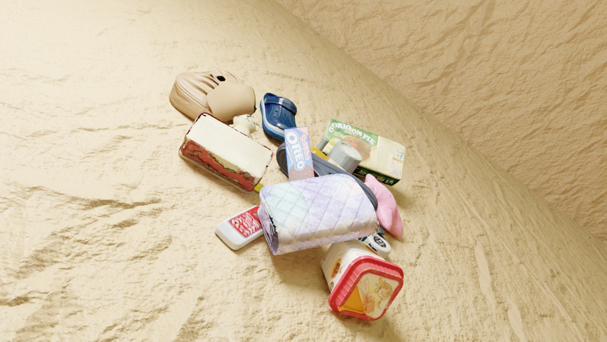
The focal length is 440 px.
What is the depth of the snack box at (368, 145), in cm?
122.4
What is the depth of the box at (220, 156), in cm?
85.6
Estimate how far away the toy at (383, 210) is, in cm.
110.7
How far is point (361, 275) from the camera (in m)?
0.722
